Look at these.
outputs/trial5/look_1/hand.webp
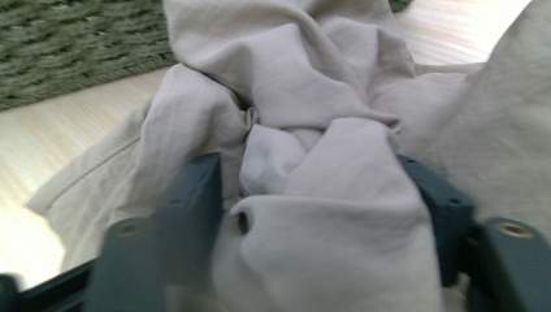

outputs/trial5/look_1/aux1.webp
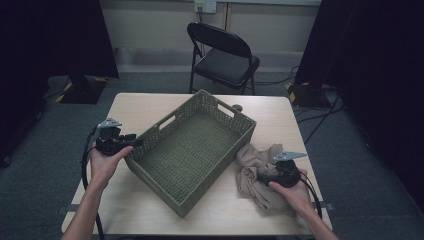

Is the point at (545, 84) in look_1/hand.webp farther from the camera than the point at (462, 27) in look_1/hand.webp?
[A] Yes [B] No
[B]

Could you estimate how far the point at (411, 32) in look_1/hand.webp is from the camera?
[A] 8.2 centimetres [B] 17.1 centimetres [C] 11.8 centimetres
[B]

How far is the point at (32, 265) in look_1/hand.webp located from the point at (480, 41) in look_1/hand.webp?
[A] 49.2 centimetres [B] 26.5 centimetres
[B]

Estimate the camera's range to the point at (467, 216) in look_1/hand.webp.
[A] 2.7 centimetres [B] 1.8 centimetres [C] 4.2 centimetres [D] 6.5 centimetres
[D]

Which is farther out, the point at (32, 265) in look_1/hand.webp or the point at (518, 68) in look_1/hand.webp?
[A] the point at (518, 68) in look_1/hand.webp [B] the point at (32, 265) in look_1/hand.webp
[B]

